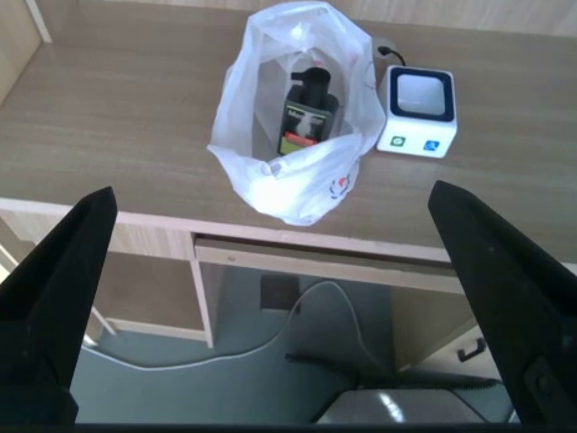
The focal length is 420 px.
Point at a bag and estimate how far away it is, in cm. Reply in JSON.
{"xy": [300, 34], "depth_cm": 63.4}
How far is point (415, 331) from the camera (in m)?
0.999
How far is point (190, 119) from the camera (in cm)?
61.9
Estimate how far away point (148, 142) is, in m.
0.591
